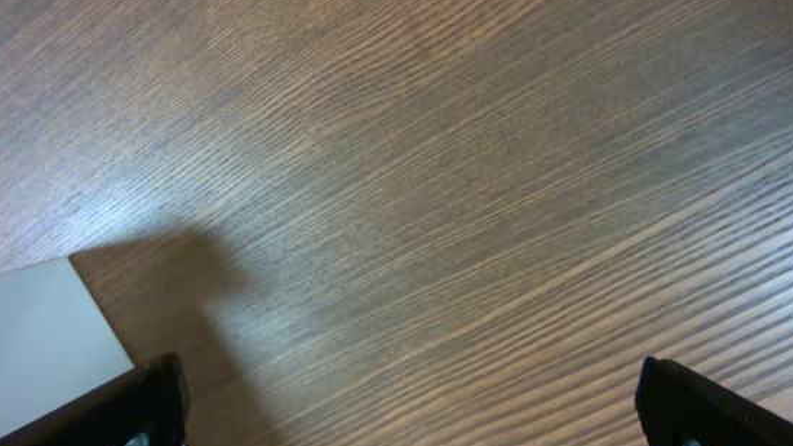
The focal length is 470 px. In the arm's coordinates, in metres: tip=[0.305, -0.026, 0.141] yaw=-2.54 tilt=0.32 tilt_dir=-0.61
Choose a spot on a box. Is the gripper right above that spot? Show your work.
Box: at (29, 345)
Going straight down, the gripper lands at: (460, 234)
Offset right in the picture: about -0.216 m
Offset up in the picture: about -0.054 m
Picture right, in the arm's axes = (cos(yaw), sin(yaw)) = (cos(-2.54), sin(-2.54)) = (-0.824, -0.566)
Picture up, in the arm's axes = (-sin(yaw), cos(yaw)) = (0.566, -0.824)
Move = offset right * picture right + offset up * picture up = -0.216 * (-0.824, -0.566) + (-0.054) * (0.566, -0.824) = (0.147, 0.167) m
Goal = tip + move = (0.305, -0.026) + (0.147, 0.167) = (0.452, 0.141) m
Distance to move = sqrt(0.147^2 + 0.167^2) = 0.222 m
Lined up (within 0.02 m)? 0.222 >= 0.02, so no
